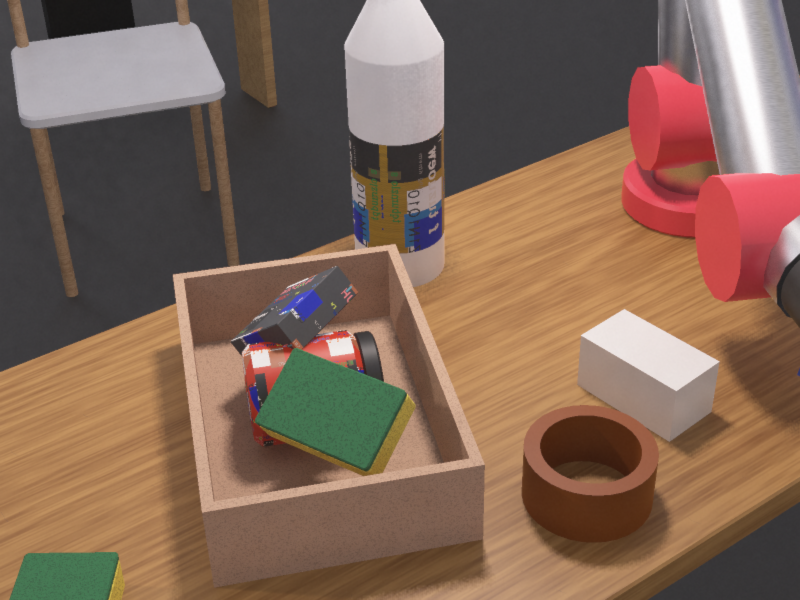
Which is nearer to the camera, would you say: the surface at <526, 407> or the sponge @ <336, 413>?
Answer: Should be the sponge @ <336, 413>.
Let me know the depth of the block @ <647, 374>.
Answer: The depth is 98.5 centimetres.
How far does the surface at <274, 251> lie from the point of view of this shot?
Answer: I'd say 297.6 centimetres.
